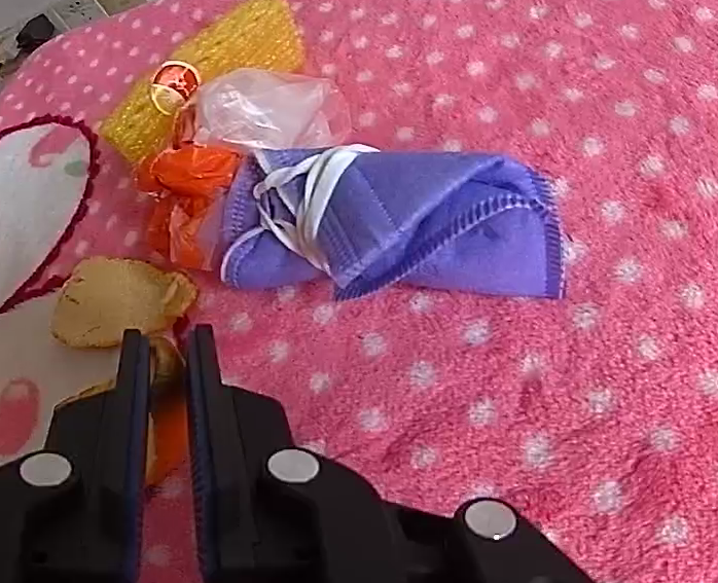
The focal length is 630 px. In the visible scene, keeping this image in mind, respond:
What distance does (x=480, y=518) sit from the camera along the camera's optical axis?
76 mm

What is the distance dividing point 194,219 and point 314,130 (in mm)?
48

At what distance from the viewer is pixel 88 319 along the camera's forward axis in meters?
0.200

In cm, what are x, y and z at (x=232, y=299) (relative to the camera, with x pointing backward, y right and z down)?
(-19.0, -3.8, 0.3)

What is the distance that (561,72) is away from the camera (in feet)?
0.597

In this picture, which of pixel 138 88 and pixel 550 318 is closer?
pixel 550 318

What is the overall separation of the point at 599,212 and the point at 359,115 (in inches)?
3.62

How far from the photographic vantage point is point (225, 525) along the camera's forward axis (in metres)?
0.073

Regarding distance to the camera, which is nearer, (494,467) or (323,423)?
(494,467)

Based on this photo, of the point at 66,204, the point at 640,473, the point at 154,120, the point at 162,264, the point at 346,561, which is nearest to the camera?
the point at 346,561

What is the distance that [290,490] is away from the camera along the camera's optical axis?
0.077m

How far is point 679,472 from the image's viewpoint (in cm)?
11.6

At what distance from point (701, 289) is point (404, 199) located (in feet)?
0.245

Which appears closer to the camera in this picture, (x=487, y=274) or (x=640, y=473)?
(x=640, y=473)

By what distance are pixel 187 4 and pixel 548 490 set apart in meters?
0.282

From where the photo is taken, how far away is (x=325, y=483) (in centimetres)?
7.9

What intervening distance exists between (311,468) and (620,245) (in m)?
0.103

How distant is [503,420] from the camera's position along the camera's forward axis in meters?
0.139

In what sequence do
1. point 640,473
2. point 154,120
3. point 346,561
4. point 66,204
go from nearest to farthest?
point 346,561 < point 640,473 < point 154,120 < point 66,204

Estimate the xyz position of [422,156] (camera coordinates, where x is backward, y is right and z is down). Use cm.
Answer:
(-14.3, 1.5, -3.0)

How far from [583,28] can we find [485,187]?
0.091m

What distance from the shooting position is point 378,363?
0.160 m

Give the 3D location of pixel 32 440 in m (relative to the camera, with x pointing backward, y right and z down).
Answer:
(-0.188, -0.105, 0.054)
